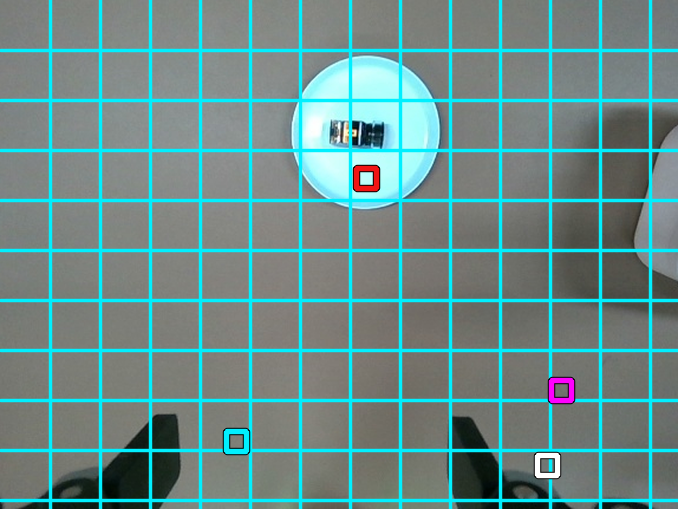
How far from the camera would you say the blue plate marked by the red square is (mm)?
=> ~600 millimetres
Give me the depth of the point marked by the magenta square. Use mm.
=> ~646 millimetres
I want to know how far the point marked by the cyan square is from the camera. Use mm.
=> ~688 millimetres
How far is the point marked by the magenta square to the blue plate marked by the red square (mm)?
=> ~411 millimetres
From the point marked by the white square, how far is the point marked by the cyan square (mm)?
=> ~471 millimetres
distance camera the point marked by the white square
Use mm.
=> ~669 millimetres
